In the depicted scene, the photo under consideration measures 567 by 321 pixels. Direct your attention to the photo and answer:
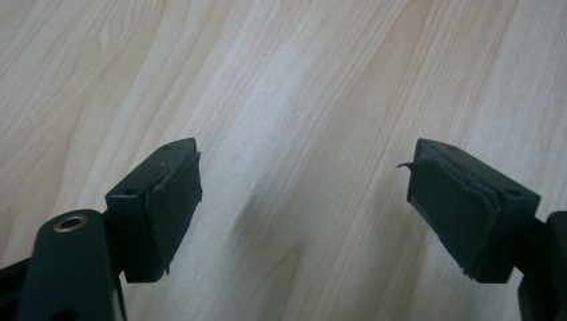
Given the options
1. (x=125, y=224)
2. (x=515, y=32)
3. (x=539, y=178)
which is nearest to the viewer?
(x=125, y=224)

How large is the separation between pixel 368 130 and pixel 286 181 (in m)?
0.040

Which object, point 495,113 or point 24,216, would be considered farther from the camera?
point 24,216

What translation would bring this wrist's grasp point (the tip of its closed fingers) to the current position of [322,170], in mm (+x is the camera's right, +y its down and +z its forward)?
(6, 2, 8)

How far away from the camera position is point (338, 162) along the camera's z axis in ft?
0.391

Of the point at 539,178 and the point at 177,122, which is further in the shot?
the point at 177,122

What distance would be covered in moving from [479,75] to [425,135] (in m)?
0.037

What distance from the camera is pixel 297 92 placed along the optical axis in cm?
13.4

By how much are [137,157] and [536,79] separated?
17.6cm

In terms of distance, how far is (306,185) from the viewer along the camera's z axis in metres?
0.118

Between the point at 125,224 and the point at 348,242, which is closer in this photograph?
the point at 125,224

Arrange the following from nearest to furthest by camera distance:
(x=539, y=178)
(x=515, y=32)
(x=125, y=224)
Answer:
(x=125, y=224) < (x=539, y=178) < (x=515, y=32)

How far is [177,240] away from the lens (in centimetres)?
8.3

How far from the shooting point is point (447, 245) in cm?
8.1

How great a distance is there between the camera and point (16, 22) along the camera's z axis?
189mm

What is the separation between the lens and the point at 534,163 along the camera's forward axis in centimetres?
10.7

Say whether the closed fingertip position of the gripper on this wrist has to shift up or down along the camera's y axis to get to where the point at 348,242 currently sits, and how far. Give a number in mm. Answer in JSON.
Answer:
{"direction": "down", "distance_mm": 29}

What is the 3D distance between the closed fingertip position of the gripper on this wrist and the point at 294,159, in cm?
1.2

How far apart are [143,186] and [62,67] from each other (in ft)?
0.485

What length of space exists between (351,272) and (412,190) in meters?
0.039

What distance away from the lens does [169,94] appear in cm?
14.6

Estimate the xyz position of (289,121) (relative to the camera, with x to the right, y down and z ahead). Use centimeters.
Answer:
(0.3, -1.8, 12.9)

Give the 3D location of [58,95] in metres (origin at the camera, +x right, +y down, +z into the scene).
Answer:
(-0.125, -0.036, 0.160)

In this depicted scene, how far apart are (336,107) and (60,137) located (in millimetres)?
140

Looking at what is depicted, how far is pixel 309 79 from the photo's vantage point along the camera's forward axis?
0.135 m

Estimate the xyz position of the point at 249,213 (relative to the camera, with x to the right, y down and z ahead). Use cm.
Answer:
(-1.4, 2.1, 11.8)

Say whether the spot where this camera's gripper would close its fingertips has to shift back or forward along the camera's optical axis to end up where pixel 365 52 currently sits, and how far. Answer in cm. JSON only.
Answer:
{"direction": "forward", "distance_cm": 2.3}
